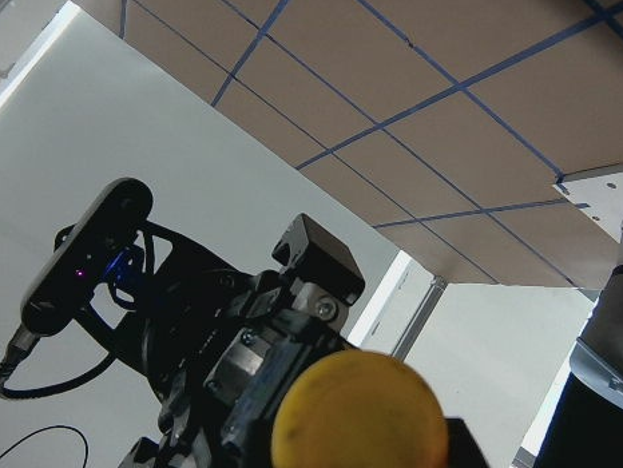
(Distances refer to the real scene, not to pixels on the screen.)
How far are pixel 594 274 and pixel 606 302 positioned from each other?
0.367 metres

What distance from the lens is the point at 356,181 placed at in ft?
4.317

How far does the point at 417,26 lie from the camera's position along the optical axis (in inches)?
29.03

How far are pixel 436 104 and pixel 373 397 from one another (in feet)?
2.578

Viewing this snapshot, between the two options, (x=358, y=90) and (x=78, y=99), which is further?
(x=78, y=99)

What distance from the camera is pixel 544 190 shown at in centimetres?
90.5

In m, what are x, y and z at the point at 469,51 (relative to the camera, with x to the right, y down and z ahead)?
(0.184, -0.212, 0.723)

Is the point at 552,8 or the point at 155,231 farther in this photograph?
the point at 552,8

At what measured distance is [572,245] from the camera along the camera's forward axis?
1.014m

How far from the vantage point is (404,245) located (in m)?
1.517

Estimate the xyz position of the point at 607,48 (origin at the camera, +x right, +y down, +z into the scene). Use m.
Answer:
(0.286, -0.179, 0.599)

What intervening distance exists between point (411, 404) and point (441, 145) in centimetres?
86.9

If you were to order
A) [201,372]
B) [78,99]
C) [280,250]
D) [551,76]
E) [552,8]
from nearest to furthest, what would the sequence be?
[201,372] < [280,250] < [552,8] < [551,76] < [78,99]

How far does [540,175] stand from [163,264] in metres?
0.698

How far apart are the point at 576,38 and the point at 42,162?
2.038m

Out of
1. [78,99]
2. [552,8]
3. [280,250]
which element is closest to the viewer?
[280,250]

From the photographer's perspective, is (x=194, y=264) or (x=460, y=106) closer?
(x=194, y=264)

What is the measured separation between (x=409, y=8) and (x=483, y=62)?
106mm

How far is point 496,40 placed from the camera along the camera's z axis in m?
0.681

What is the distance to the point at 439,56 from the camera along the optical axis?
2.507 ft

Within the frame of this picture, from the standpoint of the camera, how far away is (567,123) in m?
0.739

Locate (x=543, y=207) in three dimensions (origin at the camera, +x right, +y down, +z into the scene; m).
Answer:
(0.356, -0.040, 0.954)

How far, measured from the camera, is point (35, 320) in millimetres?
280
